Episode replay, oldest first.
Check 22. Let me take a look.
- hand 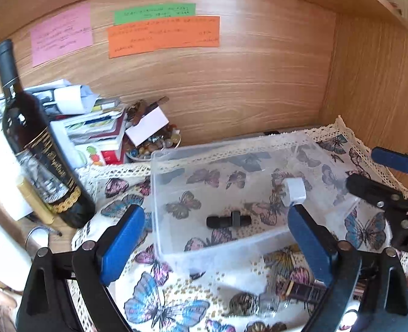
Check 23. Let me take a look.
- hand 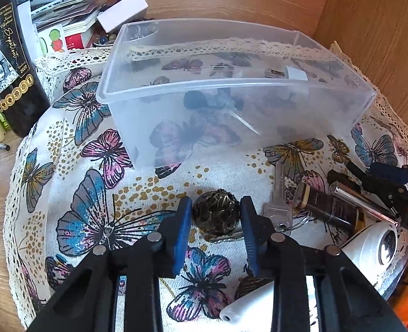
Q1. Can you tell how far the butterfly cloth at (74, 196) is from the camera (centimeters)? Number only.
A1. 11.8

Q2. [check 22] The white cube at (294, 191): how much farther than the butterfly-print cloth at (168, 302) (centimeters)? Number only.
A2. 7.6

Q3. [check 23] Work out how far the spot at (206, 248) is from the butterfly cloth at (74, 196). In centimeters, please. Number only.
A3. 10.6

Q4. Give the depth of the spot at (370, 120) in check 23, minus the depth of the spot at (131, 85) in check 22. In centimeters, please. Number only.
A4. -10.6

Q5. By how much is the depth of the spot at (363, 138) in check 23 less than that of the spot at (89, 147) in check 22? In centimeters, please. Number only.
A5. 5.3

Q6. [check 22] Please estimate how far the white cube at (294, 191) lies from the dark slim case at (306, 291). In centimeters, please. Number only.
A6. 14.3

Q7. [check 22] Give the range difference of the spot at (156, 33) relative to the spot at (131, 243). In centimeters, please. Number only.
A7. 16.8

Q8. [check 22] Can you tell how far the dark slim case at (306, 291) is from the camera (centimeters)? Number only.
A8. 15.6

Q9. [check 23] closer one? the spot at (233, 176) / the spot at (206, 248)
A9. spot at (206, 248)

